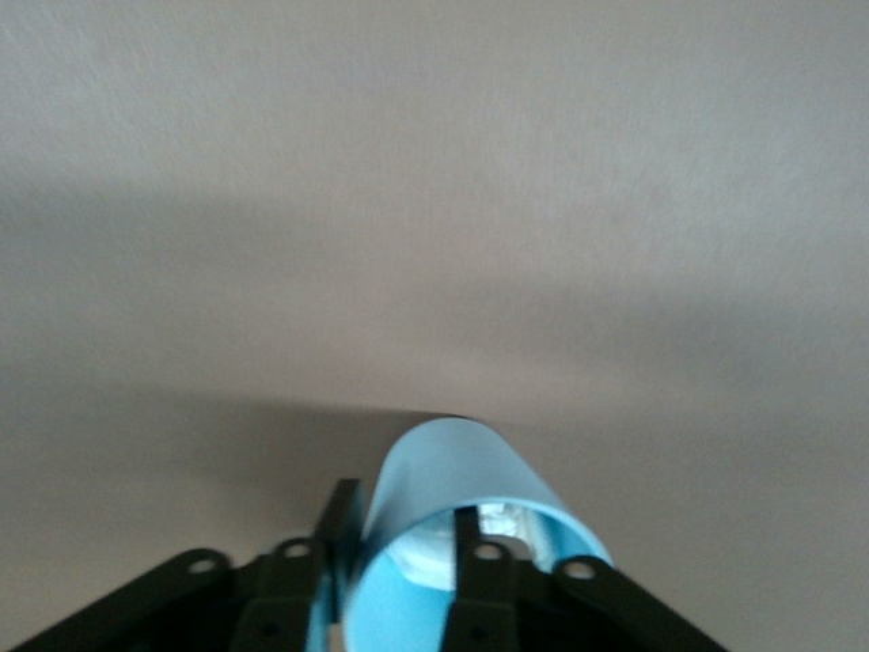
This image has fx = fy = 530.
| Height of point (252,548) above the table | 0.0 centimetres |
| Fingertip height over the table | 5.4 centimetres |
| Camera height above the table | 19.8 centimetres |
